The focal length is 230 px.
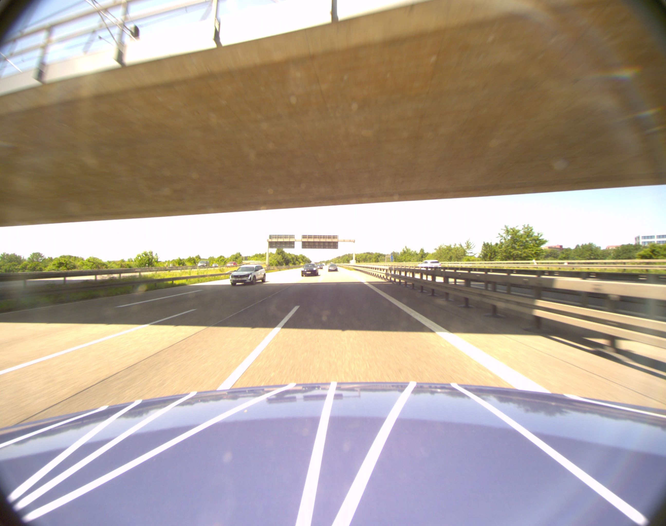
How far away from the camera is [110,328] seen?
22.2 feet

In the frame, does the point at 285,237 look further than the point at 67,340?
Yes

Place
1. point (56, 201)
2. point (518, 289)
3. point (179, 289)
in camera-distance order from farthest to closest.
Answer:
1. point (179, 289)
2. point (56, 201)
3. point (518, 289)

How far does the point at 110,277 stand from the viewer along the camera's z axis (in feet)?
57.0

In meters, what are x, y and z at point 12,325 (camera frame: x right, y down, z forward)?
(-10.47, 1.94, 7.62)

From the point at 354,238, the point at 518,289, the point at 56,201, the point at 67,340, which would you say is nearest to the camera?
the point at 518,289

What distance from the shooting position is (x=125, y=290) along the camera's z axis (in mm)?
16226

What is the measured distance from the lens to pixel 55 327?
710cm

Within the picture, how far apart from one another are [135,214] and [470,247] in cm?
5379

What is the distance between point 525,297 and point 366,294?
22.7 feet

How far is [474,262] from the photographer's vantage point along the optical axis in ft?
147

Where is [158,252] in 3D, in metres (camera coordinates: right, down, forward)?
(-39.56, -3.00, 52.62)

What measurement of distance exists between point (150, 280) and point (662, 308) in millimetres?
25719

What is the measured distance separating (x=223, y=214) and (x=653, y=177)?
23.7m

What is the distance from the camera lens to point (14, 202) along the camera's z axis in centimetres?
1351

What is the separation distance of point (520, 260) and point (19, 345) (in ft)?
144

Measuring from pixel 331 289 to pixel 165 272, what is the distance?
20.5 metres

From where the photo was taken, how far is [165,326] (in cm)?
679

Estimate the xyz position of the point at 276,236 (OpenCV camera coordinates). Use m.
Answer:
(-14.57, -7.39, 59.23)

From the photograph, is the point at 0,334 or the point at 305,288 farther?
the point at 305,288

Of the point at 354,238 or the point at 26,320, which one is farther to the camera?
the point at 354,238

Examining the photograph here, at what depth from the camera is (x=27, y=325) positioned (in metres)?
7.51

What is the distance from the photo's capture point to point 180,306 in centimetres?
1019
